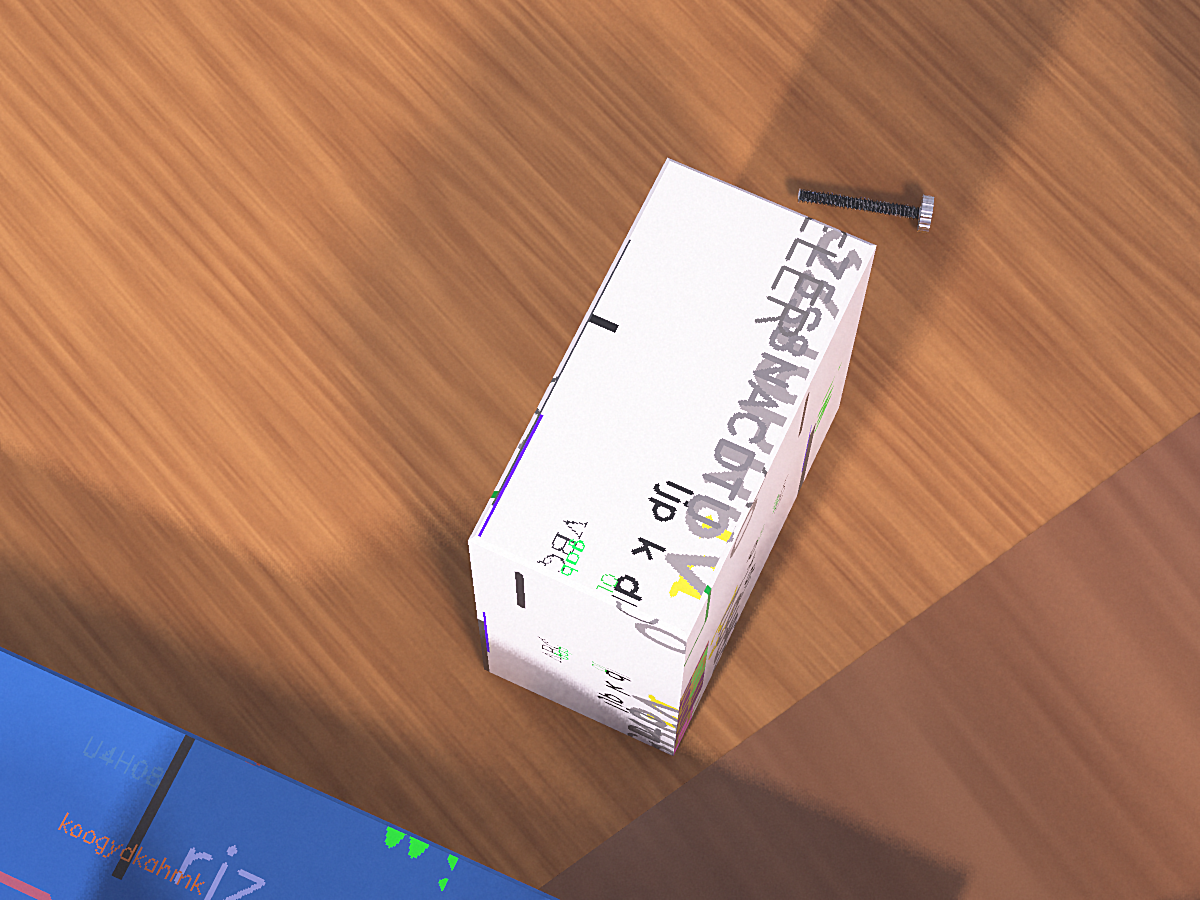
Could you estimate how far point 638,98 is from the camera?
522mm

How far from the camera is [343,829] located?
432 mm

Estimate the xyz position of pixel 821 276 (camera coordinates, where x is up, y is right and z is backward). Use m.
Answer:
(0.028, 0.036, -0.430)

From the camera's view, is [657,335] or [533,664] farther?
[533,664]

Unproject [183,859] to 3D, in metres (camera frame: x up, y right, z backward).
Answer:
(-0.066, -0.068, -0.430)

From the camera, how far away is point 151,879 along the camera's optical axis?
429 millimetres

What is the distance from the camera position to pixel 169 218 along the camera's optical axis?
51.2 cm

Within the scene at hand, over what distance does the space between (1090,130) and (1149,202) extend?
0.019 metres

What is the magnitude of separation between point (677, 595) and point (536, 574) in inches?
0.88

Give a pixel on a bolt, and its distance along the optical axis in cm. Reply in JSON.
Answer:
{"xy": [873, 206], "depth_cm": 50.8}

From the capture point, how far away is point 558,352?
502 millimetres

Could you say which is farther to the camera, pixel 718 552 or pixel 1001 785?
pixel 1001 785

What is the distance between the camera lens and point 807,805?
47.0 cm

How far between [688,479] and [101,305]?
0.144 metres

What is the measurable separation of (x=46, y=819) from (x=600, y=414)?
112 millimetres

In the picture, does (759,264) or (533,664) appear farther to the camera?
(533,664)

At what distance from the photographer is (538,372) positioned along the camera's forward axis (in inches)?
19.69

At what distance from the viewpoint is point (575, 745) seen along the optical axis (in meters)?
0.474
